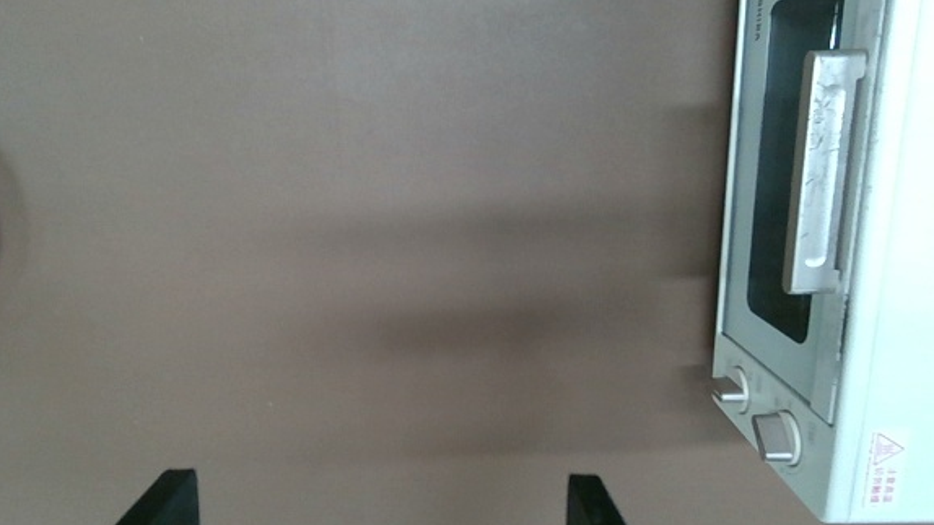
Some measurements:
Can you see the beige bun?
No

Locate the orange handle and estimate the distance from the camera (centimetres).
The camera can't see the orange handle from here.

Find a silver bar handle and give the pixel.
column 824, row 173

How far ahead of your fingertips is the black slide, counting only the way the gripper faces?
There isn't a black slide in this view.

